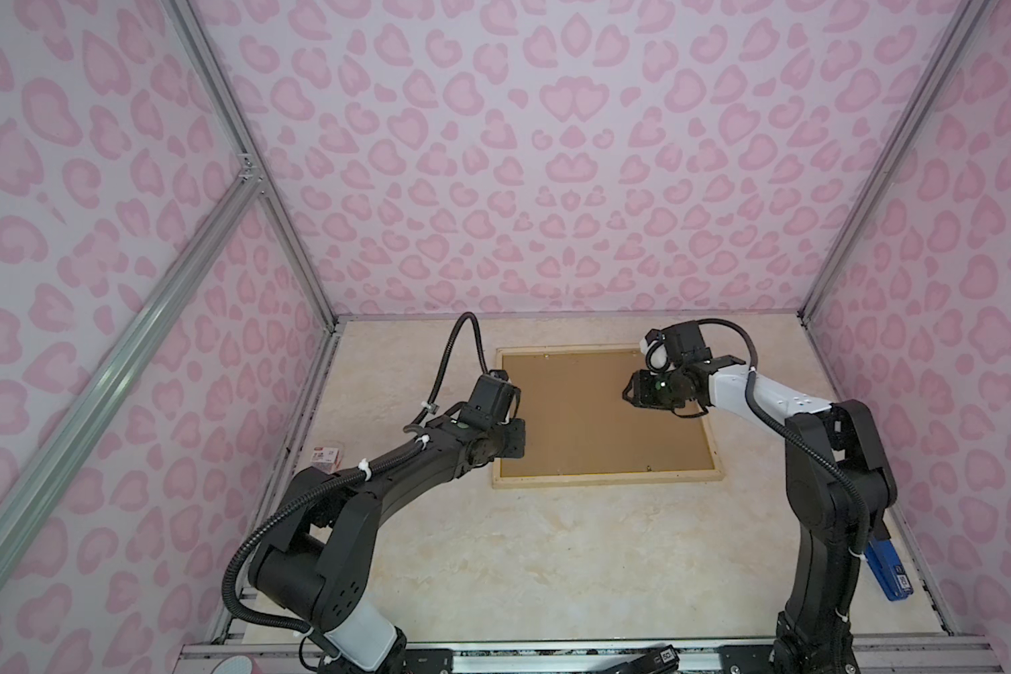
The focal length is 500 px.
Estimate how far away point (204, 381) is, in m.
0.840
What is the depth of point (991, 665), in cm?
76.6
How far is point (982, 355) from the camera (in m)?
0.794
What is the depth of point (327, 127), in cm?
91.4
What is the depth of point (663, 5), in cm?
78.6
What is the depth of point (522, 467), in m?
0.955
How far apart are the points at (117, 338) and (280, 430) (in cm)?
44.1
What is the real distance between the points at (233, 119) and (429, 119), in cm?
32.9
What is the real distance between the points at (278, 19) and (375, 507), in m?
0.780
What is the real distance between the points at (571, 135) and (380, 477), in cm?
71.3
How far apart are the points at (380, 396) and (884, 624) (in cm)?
100.4
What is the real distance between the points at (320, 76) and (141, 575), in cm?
81.6
